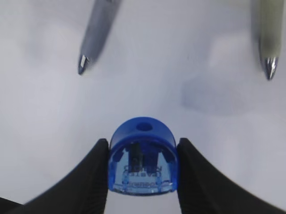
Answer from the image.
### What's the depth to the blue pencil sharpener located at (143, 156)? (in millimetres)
103

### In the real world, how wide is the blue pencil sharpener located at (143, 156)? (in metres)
0.032

